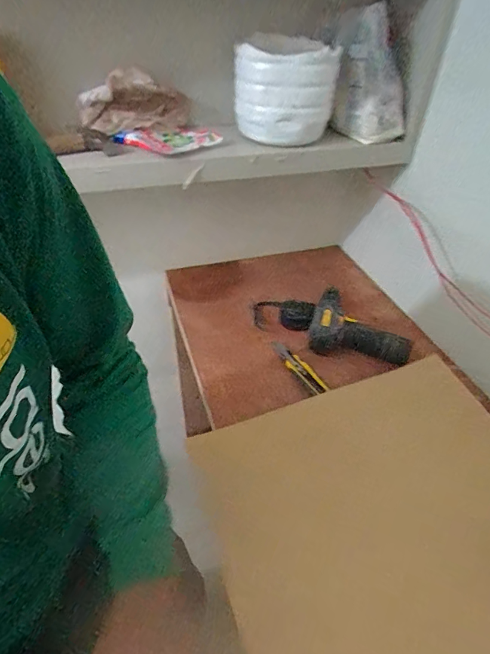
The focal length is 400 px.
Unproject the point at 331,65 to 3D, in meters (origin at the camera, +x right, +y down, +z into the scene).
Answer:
(0.134, -0.403, 0.614)

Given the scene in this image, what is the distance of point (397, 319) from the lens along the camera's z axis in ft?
2.796

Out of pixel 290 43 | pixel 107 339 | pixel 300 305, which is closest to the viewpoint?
pixel 107 339

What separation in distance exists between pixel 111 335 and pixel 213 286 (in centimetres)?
56.9

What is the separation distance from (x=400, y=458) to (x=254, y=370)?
11.07 inches

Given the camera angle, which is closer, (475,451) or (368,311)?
(475,451)

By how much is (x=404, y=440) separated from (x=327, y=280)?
464 mm

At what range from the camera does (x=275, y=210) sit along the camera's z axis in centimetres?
81.0

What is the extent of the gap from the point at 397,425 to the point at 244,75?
2.022 feet

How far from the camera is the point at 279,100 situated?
0.646 meters

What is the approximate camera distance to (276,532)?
0.657m

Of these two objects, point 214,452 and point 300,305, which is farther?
point 300,305

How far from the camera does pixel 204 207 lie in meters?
0.943

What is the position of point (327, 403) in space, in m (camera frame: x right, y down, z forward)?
(0.140, 0.129, 0.674)

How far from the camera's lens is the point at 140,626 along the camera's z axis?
40.1 cm

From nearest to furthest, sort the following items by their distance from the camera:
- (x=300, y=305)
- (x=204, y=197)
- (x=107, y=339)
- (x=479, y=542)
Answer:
1. (x=107, y=339)
2. (x=479, y=542)
3. (x=300, y=305)
4. (x=204, y=197)

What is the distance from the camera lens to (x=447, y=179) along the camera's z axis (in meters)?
0.776

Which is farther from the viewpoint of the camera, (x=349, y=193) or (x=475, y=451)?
(x=349, y=193)

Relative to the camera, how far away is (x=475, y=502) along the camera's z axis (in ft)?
1.913

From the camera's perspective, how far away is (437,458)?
2.039 feet

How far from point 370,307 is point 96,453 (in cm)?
68.1

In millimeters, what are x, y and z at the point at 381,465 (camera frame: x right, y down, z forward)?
(222, 225, 648)

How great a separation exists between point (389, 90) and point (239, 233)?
1.362 feet
